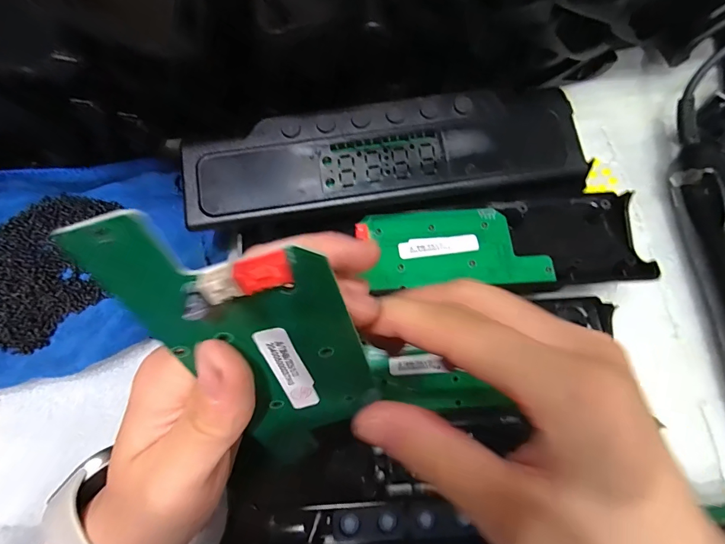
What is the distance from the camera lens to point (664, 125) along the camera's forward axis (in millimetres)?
304

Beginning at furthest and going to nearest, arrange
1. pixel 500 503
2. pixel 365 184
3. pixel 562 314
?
pixel 562 314 > pixel 365 184 > pixel 500 503

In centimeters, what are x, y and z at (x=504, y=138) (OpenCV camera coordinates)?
(8.8, -8.3, 24.2)

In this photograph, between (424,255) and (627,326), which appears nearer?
(424,255)

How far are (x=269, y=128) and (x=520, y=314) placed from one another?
0.186 m

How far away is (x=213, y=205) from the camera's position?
0.229 metres

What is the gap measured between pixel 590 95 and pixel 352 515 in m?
0.354

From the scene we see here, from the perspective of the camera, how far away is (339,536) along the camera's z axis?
221mm

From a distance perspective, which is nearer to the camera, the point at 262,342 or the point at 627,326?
the point at 262,342

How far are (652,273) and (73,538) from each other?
1.008 feet

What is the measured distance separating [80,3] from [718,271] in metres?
0.383

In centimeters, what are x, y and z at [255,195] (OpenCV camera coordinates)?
(-6.4, -4.6, 23.1)

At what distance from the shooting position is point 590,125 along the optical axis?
307 millimetres

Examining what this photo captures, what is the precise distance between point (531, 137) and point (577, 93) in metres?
0.118

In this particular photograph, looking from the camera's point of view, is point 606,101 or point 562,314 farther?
point 606,101

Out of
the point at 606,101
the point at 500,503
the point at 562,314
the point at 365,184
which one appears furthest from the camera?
the point at 606,101

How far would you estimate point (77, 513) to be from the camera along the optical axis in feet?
0.509

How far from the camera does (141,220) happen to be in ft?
0.289

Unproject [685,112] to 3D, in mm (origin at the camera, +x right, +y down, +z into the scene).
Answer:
(227, -112, 274)

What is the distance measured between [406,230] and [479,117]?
0.085 metres

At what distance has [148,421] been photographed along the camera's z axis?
0.422ft

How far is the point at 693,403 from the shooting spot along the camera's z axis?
24.4 centimetres

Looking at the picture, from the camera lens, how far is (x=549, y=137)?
0.242m
